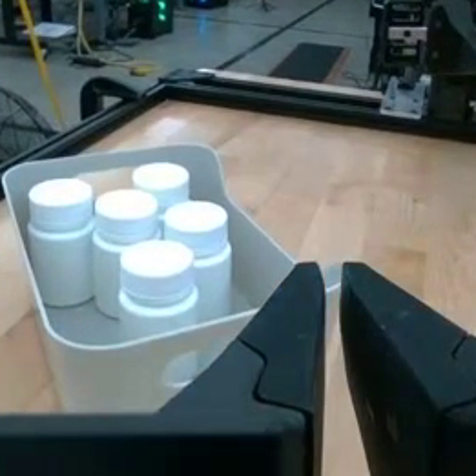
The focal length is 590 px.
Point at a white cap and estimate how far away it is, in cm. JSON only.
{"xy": [197, 217], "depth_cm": 33.9}
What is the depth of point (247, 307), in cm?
37.7
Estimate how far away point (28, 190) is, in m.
0.36
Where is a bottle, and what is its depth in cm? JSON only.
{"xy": [59, 228], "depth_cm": 34.4}
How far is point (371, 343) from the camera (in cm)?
8.4
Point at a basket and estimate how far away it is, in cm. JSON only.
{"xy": [108, 371], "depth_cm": 22.5}
